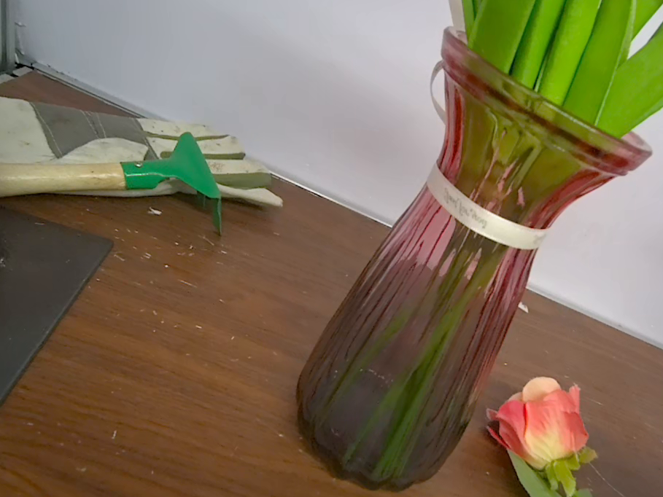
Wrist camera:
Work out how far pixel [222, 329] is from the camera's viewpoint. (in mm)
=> The camera is 344 millimeters from pixel [222, 329].
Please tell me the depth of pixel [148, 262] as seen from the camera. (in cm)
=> 37.3 centimeters from the camera.
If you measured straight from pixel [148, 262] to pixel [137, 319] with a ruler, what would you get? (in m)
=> approx 0.056 meters
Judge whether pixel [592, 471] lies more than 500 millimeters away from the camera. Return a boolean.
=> False
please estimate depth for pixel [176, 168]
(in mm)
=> 406 millimeters from the camera.
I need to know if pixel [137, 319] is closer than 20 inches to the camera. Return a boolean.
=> True
